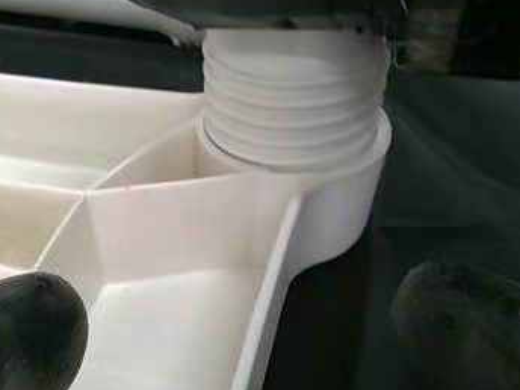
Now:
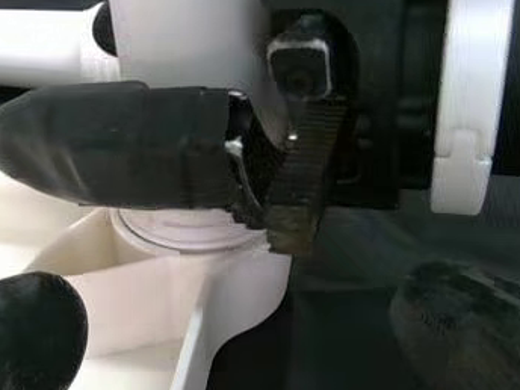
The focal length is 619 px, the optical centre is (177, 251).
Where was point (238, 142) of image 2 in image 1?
moved
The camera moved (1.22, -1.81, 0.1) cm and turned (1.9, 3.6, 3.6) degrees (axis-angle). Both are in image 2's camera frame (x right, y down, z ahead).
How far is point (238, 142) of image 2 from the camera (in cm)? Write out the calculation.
Same point in image 1: it moved, so can't triangulate
Depth by eye ≈ 11.3 cm
